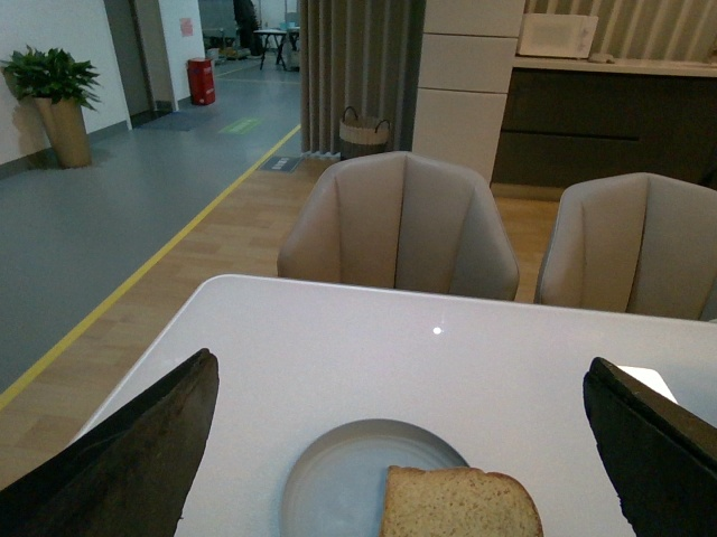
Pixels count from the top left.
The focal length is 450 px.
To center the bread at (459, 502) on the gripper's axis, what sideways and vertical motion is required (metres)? 0.086 metres right, 0.320 metres down
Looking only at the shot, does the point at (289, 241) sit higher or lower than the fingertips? higher
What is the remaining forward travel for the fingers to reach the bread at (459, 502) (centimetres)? 17.3 centimetres
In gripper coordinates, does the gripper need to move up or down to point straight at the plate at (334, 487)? down
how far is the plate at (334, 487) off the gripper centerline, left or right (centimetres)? 3.3 centimetres left
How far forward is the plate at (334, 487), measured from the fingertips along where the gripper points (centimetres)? 20.8 centimetres
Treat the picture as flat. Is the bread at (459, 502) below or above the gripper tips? below
